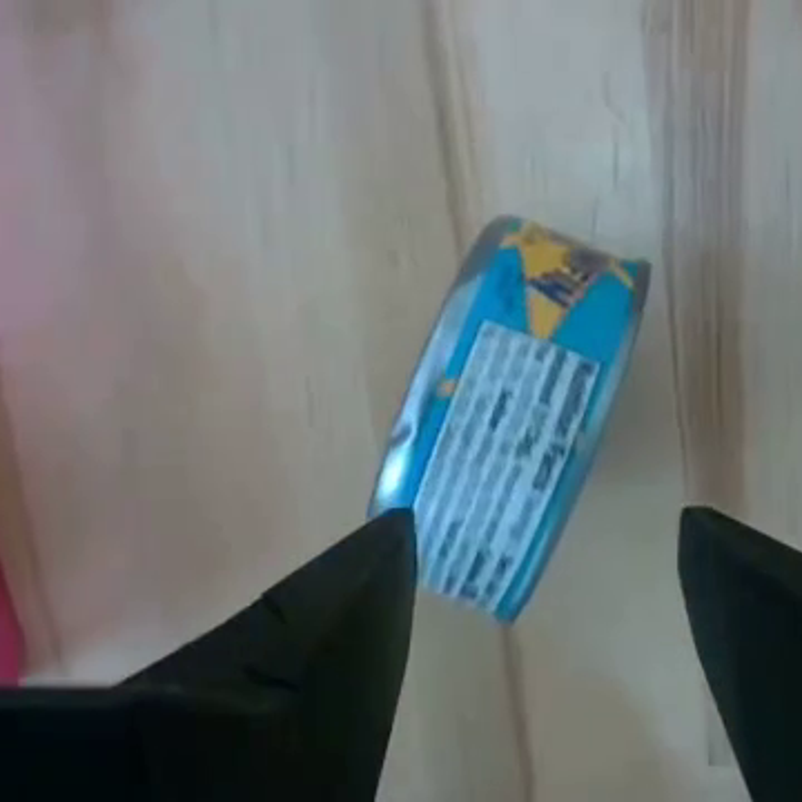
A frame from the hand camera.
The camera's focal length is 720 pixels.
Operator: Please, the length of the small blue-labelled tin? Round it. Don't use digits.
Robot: Seven centimetres.
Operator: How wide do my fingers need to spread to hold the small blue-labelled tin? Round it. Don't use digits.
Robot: Three centimetres.
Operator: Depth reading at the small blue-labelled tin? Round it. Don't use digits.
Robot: Twelve centimetres.
